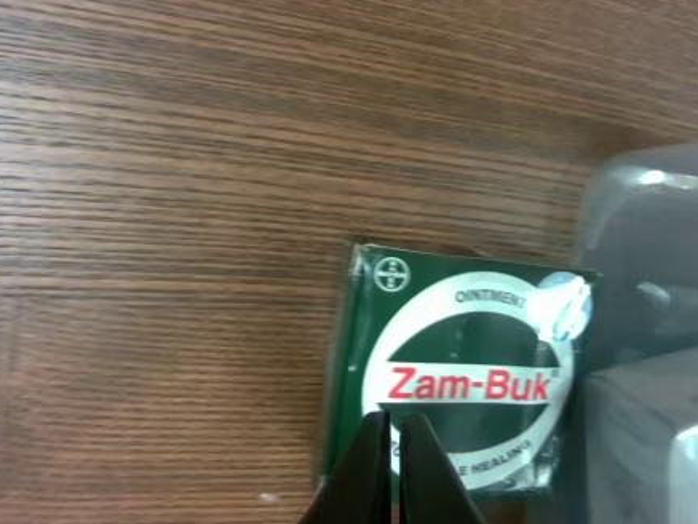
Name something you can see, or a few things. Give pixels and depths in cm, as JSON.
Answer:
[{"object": "Zam-Buk box", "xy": [465, 384], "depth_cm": 13.0}]

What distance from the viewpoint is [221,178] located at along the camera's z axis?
0.447ft

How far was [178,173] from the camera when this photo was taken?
13.5 centimetres

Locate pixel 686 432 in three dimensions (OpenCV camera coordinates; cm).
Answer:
(7.9, 4.0, 11.4)

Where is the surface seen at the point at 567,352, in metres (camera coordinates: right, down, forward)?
(0.059, 0.025, 0.136)

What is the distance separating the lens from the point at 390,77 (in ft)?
0.456

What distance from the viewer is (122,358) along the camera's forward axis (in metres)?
0.139

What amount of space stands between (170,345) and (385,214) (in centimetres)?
6.7

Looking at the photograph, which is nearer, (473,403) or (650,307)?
(473,403)

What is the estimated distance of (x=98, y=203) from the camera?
0.435 feet

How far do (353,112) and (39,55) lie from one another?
7.5cm

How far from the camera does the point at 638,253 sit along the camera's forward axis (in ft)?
0.509

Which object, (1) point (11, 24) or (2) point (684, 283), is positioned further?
(2) point (684, 283)

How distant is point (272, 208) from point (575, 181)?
0.090m

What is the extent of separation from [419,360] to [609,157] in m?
0.088

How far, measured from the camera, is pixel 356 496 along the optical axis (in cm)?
6.4

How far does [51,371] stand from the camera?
0.136 m
